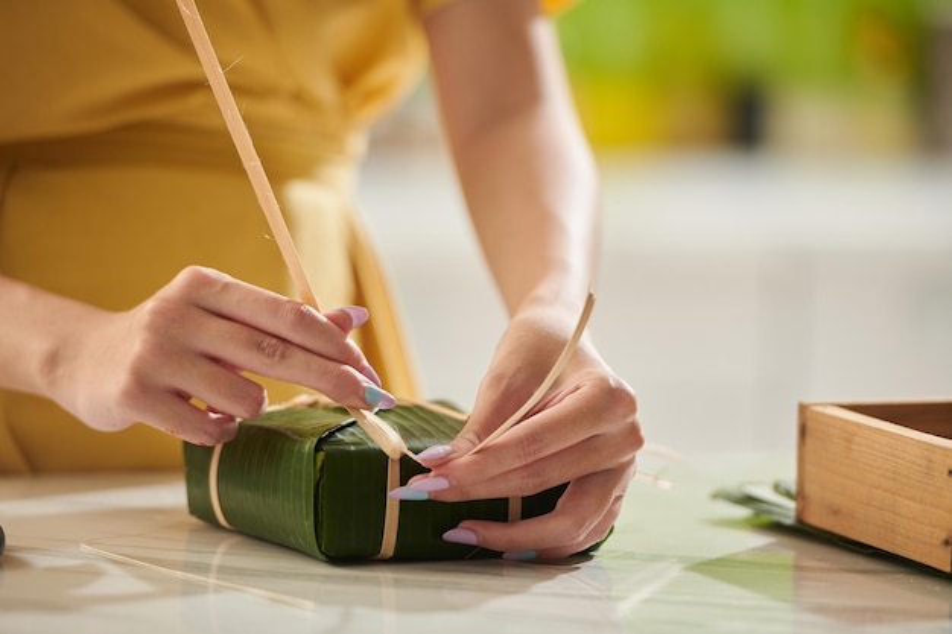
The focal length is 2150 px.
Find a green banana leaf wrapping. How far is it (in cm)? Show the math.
Position in the image: (336, 484)
Edges: (187, 469), (552, 508)
Size in the image = sqrt((552 - 187)**2 + (508 - 469)**2) = 367 px
Real size ~ 18.0 cm
Distance = focal length * real size / size in the image = 2150 * 18.0 / 367 = 105.4 cm
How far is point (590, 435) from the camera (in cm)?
106.6
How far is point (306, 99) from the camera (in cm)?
144.6
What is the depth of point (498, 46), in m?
1.470
